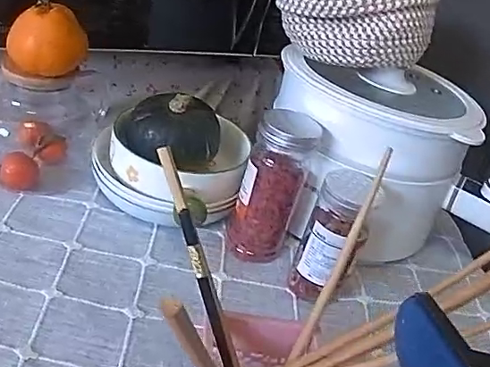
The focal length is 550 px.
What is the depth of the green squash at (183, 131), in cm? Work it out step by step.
Actual span ≈ 10.8 cm
Edges: (121, 114), (219, 141)
Apparent span = √((219 - 121)² + (141 - 114)²) = 102 px
Distance from the camera = focal length · actual span / apparent span = 550 · 10.8 / 102 = 58.2 cm
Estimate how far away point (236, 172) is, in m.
0.553
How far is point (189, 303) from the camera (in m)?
0.481
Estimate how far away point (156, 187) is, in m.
0.538
